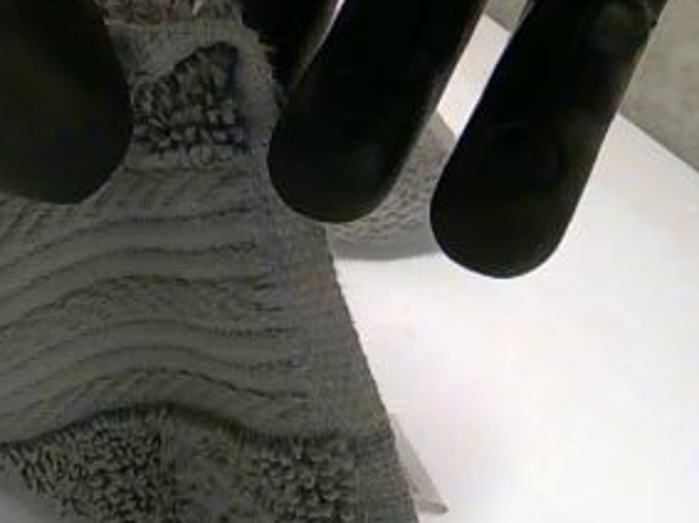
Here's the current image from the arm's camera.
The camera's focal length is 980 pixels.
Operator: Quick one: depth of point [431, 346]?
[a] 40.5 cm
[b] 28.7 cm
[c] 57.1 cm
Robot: [b]
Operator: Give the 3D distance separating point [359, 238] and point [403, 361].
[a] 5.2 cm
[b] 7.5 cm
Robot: [a]
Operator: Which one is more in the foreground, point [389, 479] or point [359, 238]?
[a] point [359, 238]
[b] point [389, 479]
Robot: [b]
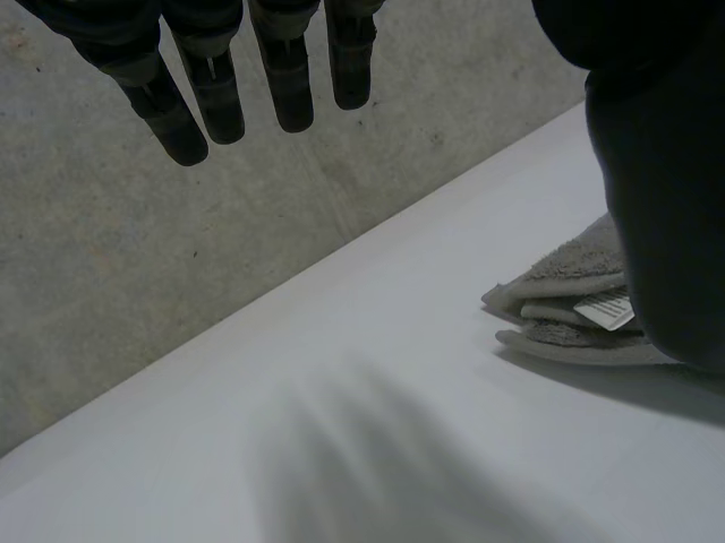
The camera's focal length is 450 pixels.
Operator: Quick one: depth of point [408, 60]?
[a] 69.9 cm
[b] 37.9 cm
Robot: [a]
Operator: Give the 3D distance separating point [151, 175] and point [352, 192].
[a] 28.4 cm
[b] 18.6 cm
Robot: [a]
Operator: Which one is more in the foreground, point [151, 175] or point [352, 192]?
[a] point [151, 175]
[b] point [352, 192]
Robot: [a]
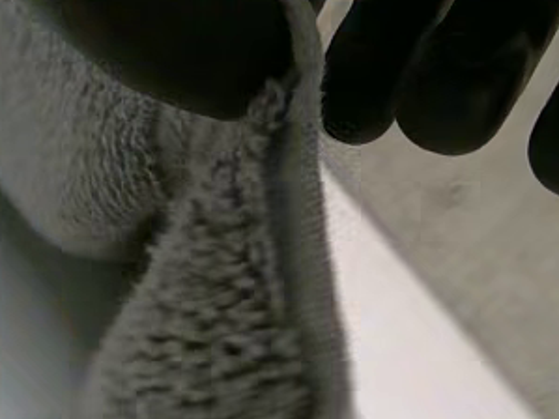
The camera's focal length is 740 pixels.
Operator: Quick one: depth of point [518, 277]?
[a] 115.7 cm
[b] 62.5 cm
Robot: [b]
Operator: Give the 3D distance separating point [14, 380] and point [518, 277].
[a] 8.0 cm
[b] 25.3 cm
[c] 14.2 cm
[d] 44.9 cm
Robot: [d]
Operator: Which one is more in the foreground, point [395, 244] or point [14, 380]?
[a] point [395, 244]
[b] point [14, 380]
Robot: [b]
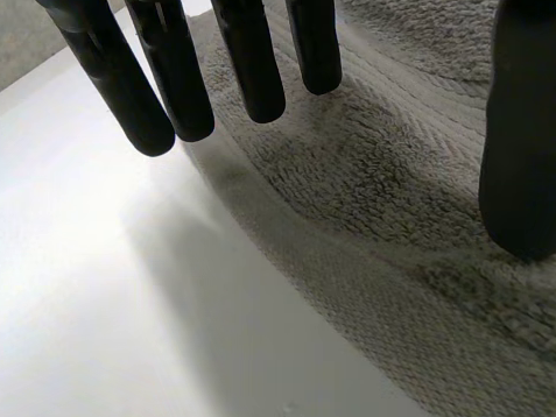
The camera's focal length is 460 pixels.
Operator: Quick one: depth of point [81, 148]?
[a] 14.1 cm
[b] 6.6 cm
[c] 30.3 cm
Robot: [c]
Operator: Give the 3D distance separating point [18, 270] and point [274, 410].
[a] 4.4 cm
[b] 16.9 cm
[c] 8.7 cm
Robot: [b]
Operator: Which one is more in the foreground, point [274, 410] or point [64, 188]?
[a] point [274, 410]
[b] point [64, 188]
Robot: [a]
